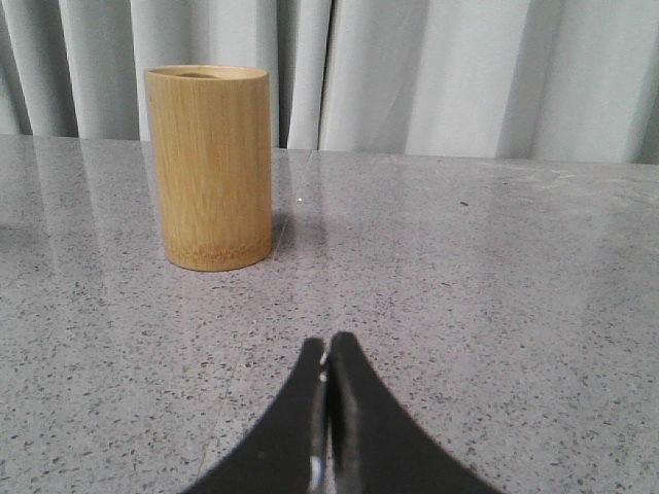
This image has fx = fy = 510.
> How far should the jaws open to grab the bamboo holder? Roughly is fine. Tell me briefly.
8 cm or so.
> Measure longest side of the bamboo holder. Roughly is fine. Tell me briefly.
Best guess, 15 cm.
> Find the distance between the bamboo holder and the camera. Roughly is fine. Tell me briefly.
32 cm.
